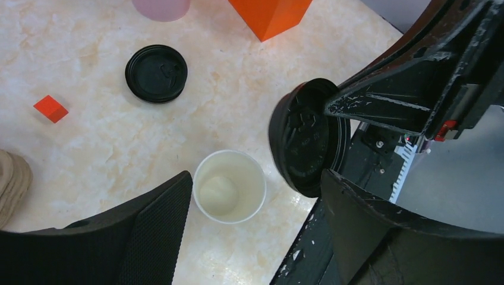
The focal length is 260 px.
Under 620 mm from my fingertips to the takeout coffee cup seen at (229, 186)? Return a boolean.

True

